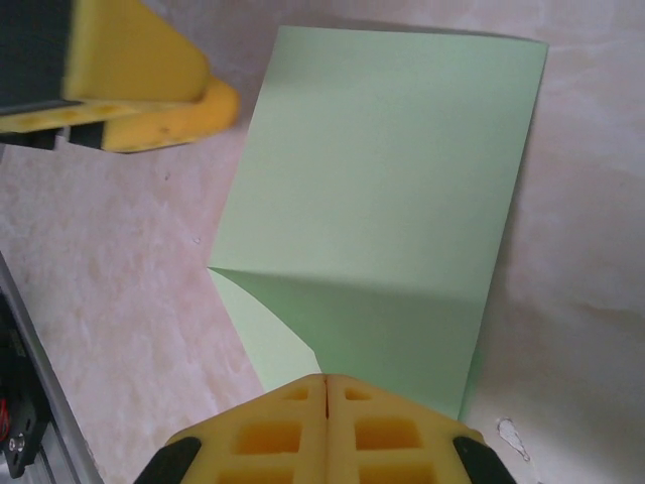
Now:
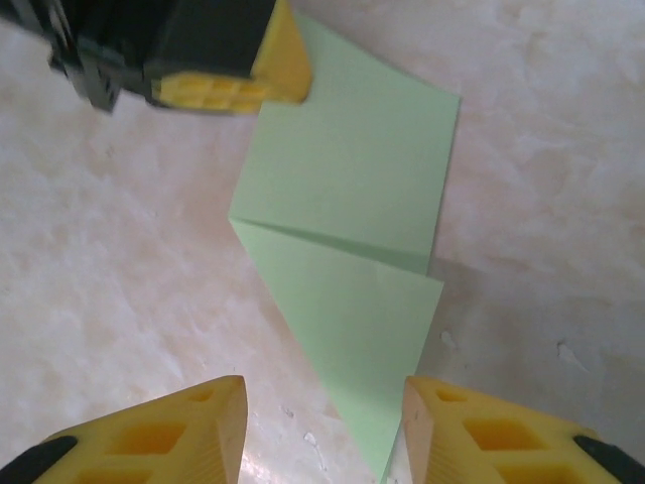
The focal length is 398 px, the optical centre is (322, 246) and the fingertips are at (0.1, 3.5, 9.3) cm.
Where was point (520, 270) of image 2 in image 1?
[634, 331]
